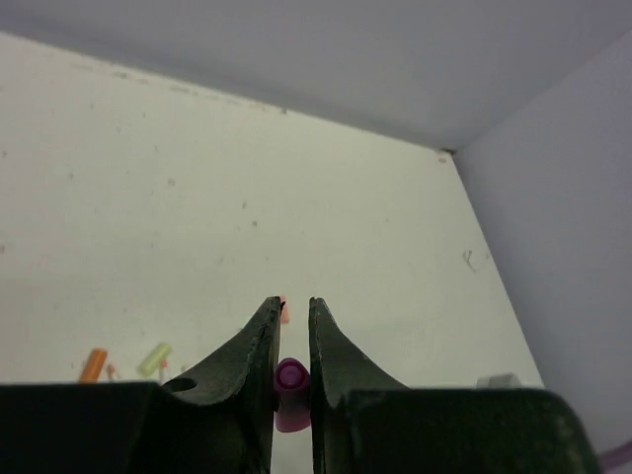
front-most of the surface at (x=480, y=77), the small purple pen cap located at (x=290, y=390): small purple pen cap located at (x=290, y=390)
distance from the surface at (x=148, y=357) to the small purple pen cap located at (x=290, y=390) (cm): 27.9
dist the surface at (x=513, y=249) to the surface at (x=102, y=272) (cm): 75.7
measured depth of the surface at (x=499, y=360) (cm): 65.5
camera-to-surface at (x=102, y=272) distance (cm): 35.8
